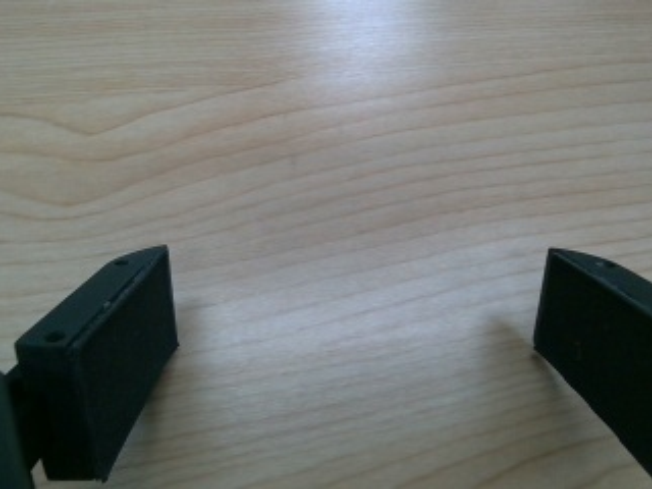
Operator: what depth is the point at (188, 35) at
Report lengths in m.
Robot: Roughly 0.150 m
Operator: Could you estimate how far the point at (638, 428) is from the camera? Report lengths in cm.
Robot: Roughly 6.8 cm
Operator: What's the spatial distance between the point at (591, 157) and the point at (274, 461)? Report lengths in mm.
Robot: Roughly 122 mm
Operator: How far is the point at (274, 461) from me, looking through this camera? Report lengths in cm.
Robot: Roughly 9.0 cm
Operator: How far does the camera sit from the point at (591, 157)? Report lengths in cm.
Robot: Roughly 13.3 cm
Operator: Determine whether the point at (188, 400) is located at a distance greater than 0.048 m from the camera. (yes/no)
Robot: Yes
